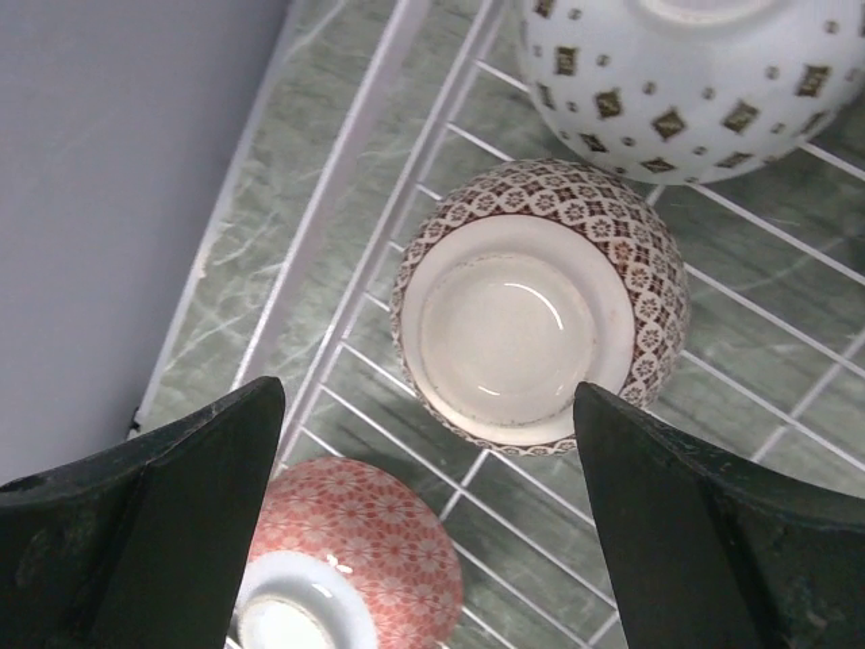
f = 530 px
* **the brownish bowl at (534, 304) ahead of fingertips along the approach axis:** 3.0 centimetres
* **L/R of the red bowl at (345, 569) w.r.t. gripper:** Left
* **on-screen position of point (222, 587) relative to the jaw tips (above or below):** Below
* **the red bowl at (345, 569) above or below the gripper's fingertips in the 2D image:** Below
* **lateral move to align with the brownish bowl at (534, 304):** 3.0 centimetres to the right
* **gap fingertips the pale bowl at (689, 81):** 11.3 centimetres
